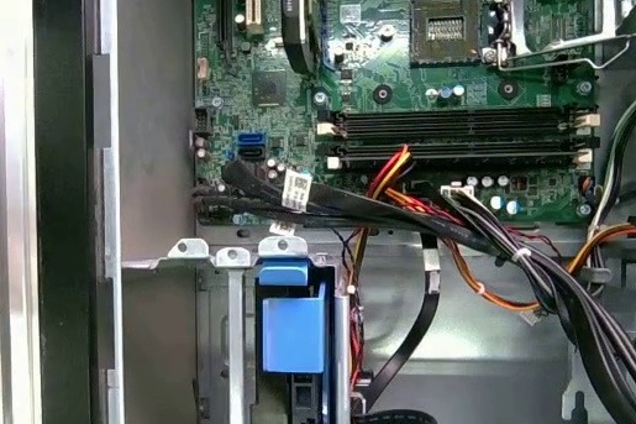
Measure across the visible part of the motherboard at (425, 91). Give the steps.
Actual size ≈ 24.4 cm
Endpoints: (195, 91), (595, 91)
Size in pixels = 595 - 195 = 400 px
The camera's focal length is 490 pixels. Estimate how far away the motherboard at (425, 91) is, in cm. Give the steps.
Distance = focal length × actual size / size in pixels = 490 × 24.4 / 400 = 29.9 cm
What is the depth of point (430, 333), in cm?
32.0
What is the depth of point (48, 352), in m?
0.165
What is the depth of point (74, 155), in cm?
16.2
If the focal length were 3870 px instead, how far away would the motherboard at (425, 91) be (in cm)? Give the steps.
Distance = focal length × actual size / size in pixels = 3870 × 24.4 / 400 = 236.1 cm
